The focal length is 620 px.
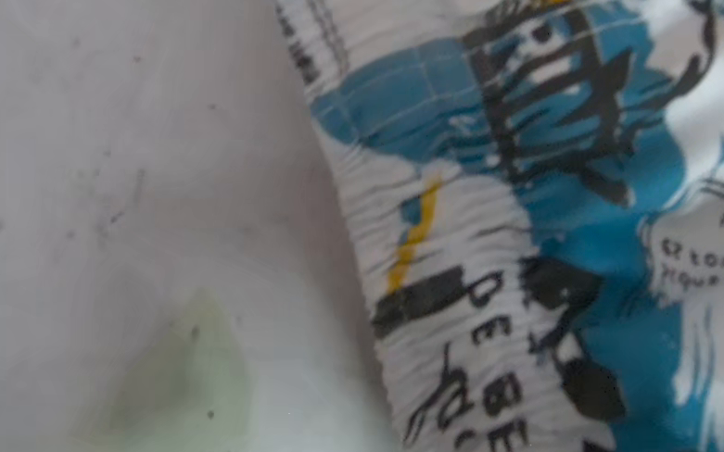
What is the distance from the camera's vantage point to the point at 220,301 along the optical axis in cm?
11.7

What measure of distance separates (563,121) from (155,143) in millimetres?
67

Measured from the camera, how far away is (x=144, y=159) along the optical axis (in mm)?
109

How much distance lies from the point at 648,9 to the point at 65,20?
9.1cm

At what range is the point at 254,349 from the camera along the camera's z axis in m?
0.121

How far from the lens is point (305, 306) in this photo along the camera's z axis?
0.400ft

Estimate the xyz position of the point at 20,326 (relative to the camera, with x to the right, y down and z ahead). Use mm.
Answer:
(-52, 14, 110)

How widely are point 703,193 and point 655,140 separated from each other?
0.016 meters

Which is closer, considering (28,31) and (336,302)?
(28,31)

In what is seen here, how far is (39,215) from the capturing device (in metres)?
0.107

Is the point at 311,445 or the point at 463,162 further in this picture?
the point at 311,445

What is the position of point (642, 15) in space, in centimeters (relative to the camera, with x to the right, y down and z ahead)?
(4.5, -3.1, 9.1)

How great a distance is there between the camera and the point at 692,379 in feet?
0.324

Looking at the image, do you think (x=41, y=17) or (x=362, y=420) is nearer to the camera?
(x=41, y=17)

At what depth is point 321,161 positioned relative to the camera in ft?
0.385

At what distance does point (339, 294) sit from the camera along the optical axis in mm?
124
